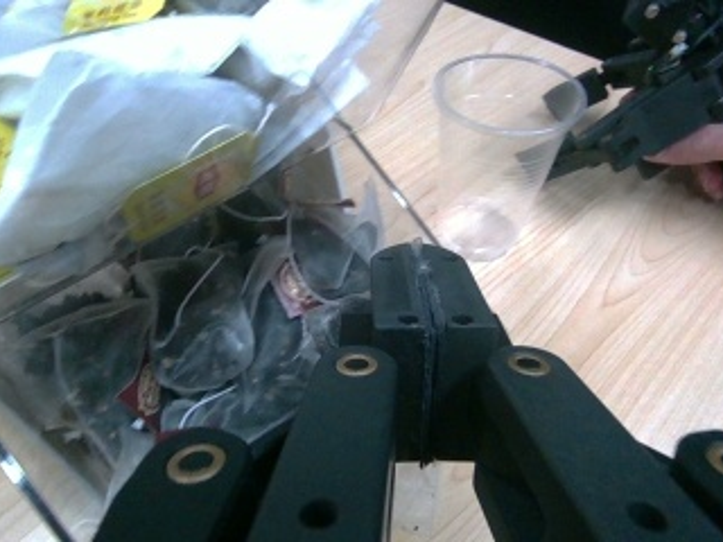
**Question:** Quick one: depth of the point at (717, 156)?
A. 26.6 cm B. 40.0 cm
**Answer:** A

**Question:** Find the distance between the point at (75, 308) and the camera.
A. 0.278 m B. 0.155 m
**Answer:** B

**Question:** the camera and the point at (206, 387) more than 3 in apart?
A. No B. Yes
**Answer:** B

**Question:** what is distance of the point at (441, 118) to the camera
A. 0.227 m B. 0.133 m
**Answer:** A

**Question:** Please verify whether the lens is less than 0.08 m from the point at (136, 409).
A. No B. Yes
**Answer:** A

